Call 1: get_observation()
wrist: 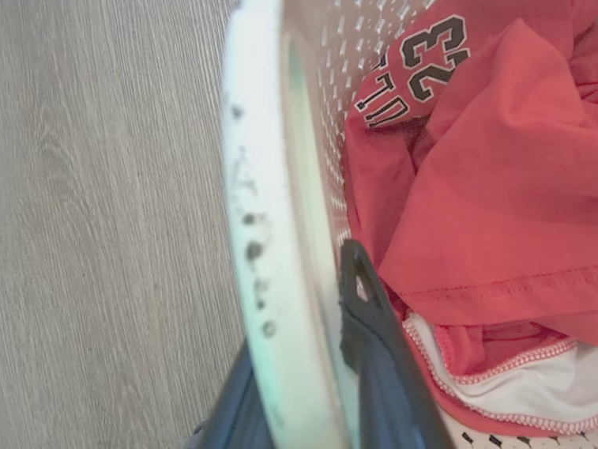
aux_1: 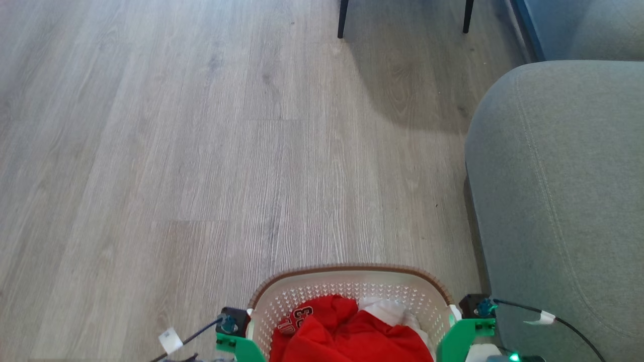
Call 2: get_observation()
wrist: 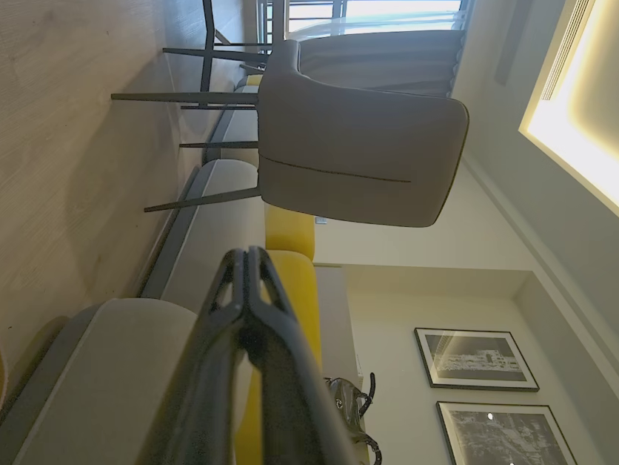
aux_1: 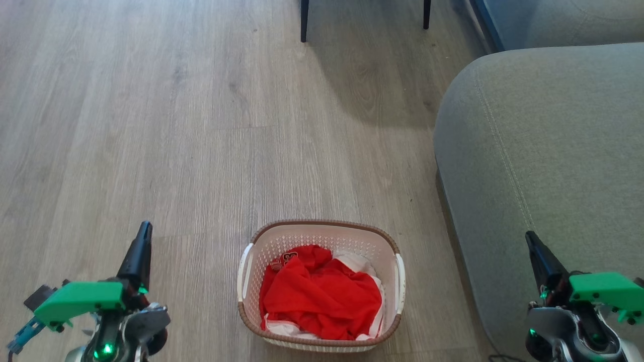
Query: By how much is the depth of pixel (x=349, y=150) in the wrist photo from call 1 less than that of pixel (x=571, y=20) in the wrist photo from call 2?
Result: 2227 millimeters.
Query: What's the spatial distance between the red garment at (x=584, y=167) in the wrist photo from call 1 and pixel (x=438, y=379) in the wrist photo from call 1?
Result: 96 millimeters.
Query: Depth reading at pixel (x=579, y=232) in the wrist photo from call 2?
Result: 2590 millimeters.
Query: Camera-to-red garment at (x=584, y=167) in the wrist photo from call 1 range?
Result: 114 millimeters.
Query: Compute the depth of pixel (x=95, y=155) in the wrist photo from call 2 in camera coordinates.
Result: 835 millimeters.
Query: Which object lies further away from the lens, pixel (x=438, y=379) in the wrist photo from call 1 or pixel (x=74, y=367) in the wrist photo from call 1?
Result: Pixel (x=74, y=367) in the wrist photo from call 1.
